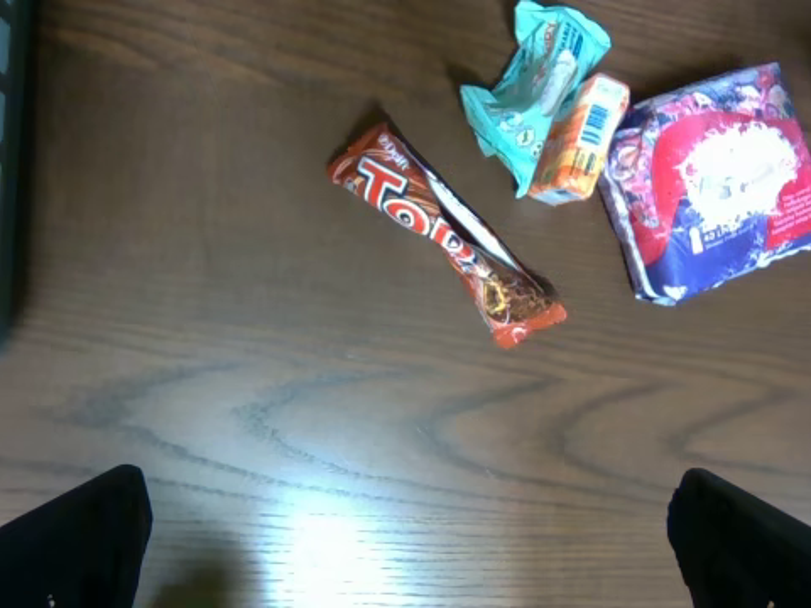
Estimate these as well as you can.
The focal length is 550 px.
[request] Give the horizontal offset in the image from the fingertips to the red chocolate bar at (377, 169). [cm] Tell me briefly.
[reply] Best guess: 1.7 cm to the left.
[request] How much does the wrist need to advance for the fingertips to be even with the red chocolate bar (cm)? Tell me briefly.
[reply] 25.6 cm more.
